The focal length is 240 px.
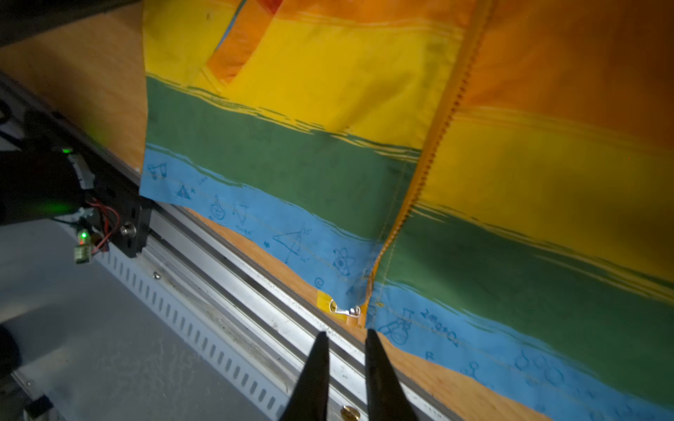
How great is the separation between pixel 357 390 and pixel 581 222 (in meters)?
0.18

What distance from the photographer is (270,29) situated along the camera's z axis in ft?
0.49

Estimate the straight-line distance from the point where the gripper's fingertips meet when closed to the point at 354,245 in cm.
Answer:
7.0

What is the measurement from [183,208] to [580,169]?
0.933ft

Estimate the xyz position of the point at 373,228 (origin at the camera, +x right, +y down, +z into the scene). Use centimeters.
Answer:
(2.3, 1.1, 15.3)

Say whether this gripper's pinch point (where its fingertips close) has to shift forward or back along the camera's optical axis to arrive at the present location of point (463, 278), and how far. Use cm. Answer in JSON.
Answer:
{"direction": "forward", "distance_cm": 4.7}

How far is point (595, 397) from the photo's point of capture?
0.13m

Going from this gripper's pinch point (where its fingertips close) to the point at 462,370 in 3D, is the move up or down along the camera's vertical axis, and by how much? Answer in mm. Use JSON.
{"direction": "down", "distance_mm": 46}

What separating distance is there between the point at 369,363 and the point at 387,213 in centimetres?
8.6

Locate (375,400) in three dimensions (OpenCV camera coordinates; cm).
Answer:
(1.0, 5.0, 6.6)

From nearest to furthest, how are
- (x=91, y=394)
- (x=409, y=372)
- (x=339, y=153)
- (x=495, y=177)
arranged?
1. (x=495, y=177)
2. (x=339, y=153)
3. (x=409, y=372)
4. (x=91, y=394)

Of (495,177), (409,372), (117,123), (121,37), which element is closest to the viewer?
(495,177)

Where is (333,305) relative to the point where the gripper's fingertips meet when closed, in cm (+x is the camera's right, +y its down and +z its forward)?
(-0.4, 1.6, 8.0)

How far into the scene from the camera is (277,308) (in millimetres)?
204

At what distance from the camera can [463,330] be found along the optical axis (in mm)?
148

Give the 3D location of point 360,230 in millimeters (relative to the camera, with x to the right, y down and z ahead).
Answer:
(15, 13, 155)

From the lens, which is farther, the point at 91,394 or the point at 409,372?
the point at 91,394

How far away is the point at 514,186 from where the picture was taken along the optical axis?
0.410 ft

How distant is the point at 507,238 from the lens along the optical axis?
0.13 metres

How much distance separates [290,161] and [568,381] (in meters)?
0.20

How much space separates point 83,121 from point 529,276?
0.41m

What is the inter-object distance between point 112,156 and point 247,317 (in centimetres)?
21.1

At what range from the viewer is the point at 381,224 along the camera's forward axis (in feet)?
0.49

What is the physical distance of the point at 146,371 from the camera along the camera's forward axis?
0.952ft

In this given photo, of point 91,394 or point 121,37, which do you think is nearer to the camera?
point 121,37

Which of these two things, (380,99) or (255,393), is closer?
(380,99)

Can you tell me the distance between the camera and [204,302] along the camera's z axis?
9.09 inches
